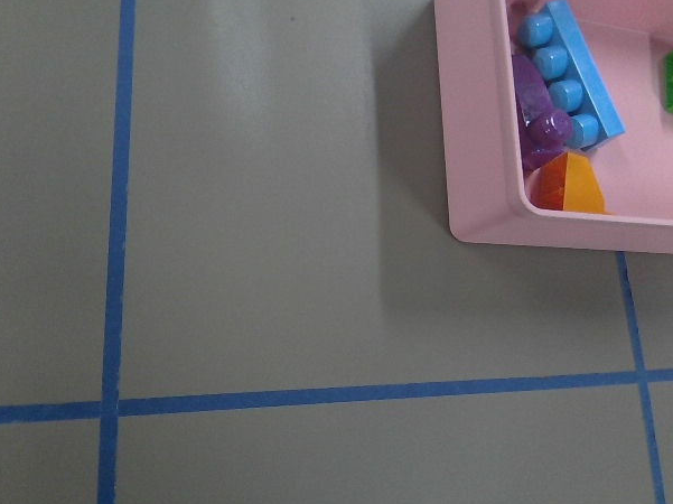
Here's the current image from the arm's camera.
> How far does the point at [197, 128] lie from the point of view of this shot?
362 mm.
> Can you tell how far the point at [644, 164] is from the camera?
471 mm.
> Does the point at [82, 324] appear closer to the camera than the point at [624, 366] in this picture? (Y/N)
Y.
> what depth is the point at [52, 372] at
304 mm.
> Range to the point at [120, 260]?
329 mm.
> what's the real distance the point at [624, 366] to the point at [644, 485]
90 mm.
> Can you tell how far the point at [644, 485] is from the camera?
396 mm.
